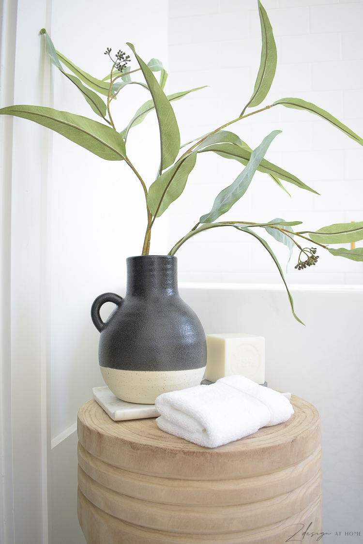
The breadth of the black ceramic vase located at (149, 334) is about 13.7 cm.
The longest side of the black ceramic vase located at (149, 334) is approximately 19.8 cm.
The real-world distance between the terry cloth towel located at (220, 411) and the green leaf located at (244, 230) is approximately 27.2 cm.
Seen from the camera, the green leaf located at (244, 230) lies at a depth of 66.3 cm.
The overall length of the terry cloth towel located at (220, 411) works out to 15.6 cm.
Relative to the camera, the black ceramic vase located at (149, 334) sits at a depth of 58.7 cm.
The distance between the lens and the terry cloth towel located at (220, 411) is 50.7 cm.
